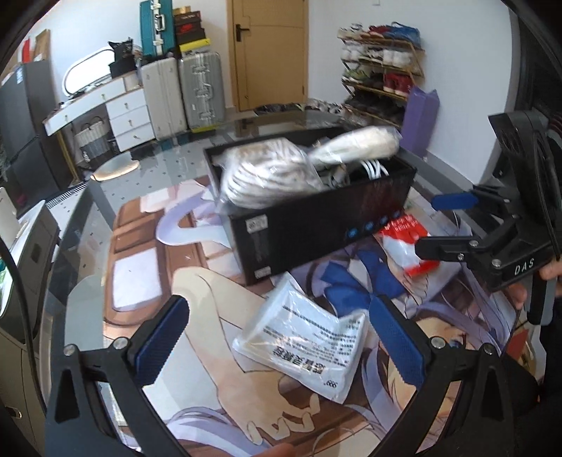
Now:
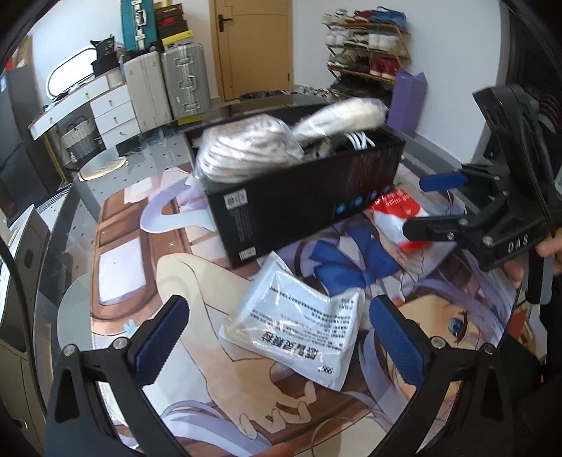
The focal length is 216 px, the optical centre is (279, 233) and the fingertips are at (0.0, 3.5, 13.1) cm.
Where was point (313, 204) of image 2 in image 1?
[327, 229]
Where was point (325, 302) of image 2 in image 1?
[334, 321]
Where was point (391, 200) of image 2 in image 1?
[400, 226]
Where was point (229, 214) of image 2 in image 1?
[249, 237]
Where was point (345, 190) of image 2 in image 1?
[358, 216]
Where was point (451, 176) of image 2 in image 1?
[462, 196]
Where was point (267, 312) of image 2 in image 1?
[279, 329]
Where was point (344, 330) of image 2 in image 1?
[350, 348]
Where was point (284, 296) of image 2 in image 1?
[296, 314]
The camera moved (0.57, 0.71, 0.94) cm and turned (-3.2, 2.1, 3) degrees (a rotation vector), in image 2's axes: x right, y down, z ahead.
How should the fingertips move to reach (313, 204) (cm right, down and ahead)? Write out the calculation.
Match in image 1: (327, 229)
Lens distortion: small
Corrected for the turn = (327, 229) rotated by (3.2, -2.1, -3) degrees = (318, 215)
Parallax in y = 215 − 204 = 11 px
Pixels from centre = 215 − 233 = -18 px
Depth = (focal length × move down − pixels from centre × move ahead) ÷ parallax = (216 × 0.71 − (-18) × 0.94) ÷ 11 = (153.36 − (-16.92)) ÷ 11 = 170.28 ÷ 11 = 15.5 cm
Right of the camera = (x − centre x) × depth ÷ focal length = (313 − 279) × 15.5 ÷ 216 = 2.4 cm
Down from the camera = (y − centre y) × depth ÷ focal length = (204 − 233) × 15.5 ÷ 216 = -2.1 cm
From the fingertips = (right, down, depth) − fingertips = (2.4, -2.1, 15.5) − (0.0, 3.5, 13.1) = (2.4, -5.6, 2.4) cm
Would closing now pinch that exact spot? no
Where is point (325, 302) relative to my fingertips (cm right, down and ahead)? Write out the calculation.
Match in image 1: (334, 321)
Lens distortion: small
Corrected for the turn = (334, 321) rotated by (3.2, -2.1, -3) degrees = (329, 304)
Parallax in x = 329 − 325 = 4 px, too small to triangulate
Depth ≈ 12.5 cm
Right of the camera ≈ 2.8 cm
Down from the camera ≈ 4.2 cm
From the fingertips = (right, down, depth) − fingertips = (2.8, 4.2, 12.5) − (0.0, 3.5, 13.1) = (2.8, 0.7, -0.6) cm
Would closing now pinch that exact spot? maybe
